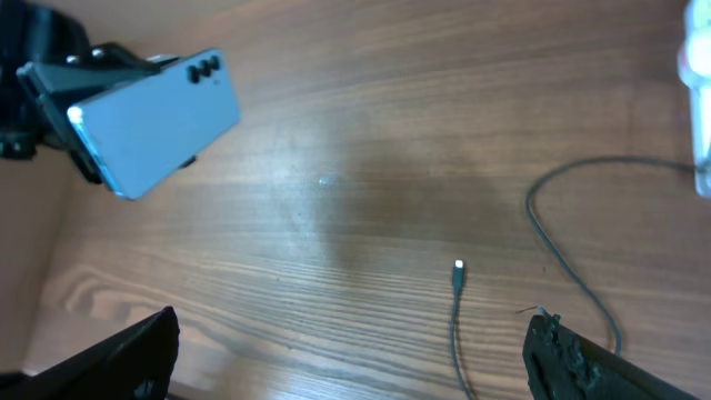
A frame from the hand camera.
[request] Measure the width of the phone at (147,123) from the image. Use a full sentence.
[reply] The span of the phone at (147,123) from edge to edge is 7 centimetres.
[request] Compute the depth of the phone at (147,123) in camera coordinates. Use a full sentence.
[reply] Along the camera's viewing axis, the phone at (147,123) is 25 centimetres out.
